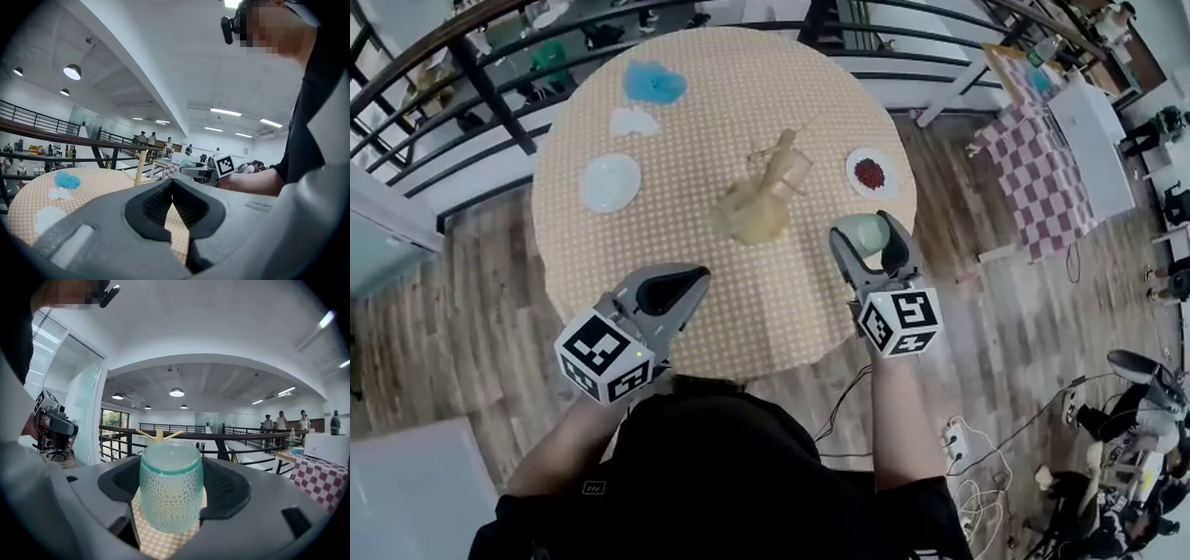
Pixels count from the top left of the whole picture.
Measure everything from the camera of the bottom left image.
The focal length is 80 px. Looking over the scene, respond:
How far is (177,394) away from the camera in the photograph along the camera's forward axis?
289.3 cm

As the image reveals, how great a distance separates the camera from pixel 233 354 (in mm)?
915

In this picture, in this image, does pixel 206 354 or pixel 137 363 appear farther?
pixel 137 363

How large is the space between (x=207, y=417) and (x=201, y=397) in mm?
1758

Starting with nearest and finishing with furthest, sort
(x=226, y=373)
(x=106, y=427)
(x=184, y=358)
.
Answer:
(x=184, y=358), (x=106, y=427), (x=226, y=373)

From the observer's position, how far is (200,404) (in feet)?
21.122

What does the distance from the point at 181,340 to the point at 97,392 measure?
177.0 centimetres

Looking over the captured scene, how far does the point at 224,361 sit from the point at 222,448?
1.347m

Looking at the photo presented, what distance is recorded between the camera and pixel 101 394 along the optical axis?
1264 mm

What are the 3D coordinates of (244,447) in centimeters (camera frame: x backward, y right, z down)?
(-326.4, 359.1, 149.9)

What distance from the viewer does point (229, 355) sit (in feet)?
3.051

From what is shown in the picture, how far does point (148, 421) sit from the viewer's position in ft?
24.428

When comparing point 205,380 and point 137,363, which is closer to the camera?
point 137,363

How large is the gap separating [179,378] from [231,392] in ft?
12.948

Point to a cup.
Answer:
(170, 490)

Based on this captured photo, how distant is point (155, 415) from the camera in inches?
289.97

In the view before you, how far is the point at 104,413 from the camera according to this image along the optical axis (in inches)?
178.85

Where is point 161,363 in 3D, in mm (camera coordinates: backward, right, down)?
(-1312, -207, -958)
